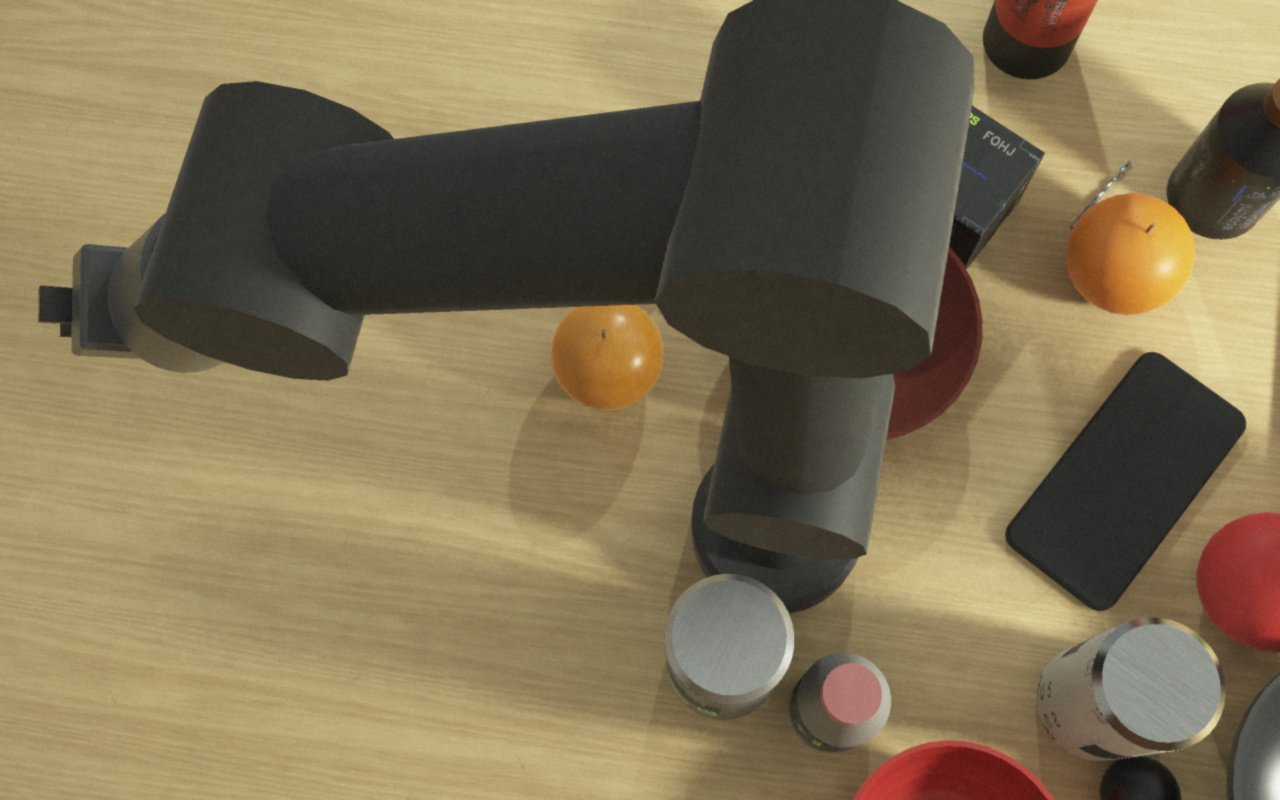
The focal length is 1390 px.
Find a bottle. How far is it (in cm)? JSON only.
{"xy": [839, 703], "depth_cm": 70.3}
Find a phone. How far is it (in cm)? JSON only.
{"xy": [1125, 481], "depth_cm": 83.7}
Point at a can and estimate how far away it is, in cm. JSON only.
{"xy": [1132, 691], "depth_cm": 69.0}
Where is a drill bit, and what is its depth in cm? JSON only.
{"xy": [1102, 192], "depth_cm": 89.7}
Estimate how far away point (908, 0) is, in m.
0.946
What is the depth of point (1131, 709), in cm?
68.8
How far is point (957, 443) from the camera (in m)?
0.855
